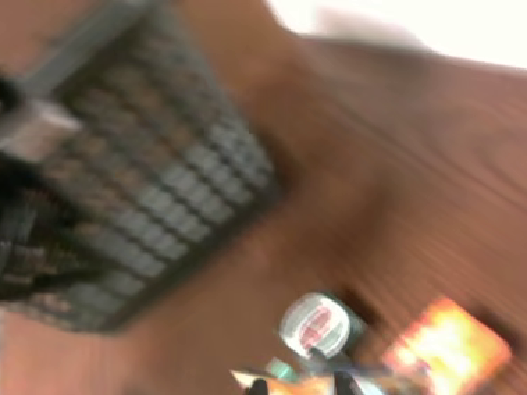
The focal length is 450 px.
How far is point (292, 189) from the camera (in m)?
0.583
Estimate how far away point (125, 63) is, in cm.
40.7
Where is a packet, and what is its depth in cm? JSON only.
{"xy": [449, 353], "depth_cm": 31.6}
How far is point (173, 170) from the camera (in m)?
0.484
